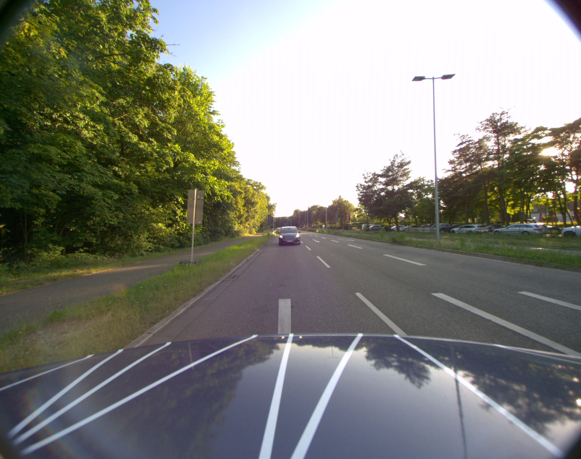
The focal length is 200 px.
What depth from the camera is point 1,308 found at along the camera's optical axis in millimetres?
4202

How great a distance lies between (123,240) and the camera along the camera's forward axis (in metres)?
10.8

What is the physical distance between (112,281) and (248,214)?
97.8ft

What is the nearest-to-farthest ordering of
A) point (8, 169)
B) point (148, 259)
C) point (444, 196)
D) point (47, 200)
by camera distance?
point (8, 169)
point (47, 200)
point (148, 259)
point (444, 196)

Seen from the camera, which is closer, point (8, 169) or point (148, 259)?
point (8, 169)

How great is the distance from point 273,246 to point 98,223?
11855 mm

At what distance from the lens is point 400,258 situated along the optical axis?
956 cm

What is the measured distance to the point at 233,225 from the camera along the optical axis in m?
27.3

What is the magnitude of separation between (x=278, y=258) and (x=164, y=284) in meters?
6.19

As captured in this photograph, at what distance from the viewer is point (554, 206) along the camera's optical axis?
96.5 ft

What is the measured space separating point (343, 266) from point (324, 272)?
144 centimetres

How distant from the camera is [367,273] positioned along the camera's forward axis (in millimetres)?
7067

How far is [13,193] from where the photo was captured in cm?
558

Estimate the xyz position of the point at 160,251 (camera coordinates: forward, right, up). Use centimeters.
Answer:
(1188, -765, -114)

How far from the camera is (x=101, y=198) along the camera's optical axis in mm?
8442

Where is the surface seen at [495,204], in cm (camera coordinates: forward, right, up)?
(4305, 4303, 575)

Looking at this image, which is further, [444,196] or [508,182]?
[444,196]

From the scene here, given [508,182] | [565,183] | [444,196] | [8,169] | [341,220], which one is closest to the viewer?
[8,169]

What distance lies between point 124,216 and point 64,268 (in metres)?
3.06

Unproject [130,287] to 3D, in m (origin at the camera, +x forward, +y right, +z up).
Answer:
(5.75, -4.54, -1.57)

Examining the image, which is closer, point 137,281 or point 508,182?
point 137,281

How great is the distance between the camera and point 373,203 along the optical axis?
129 feet

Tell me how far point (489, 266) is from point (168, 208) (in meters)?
15.6
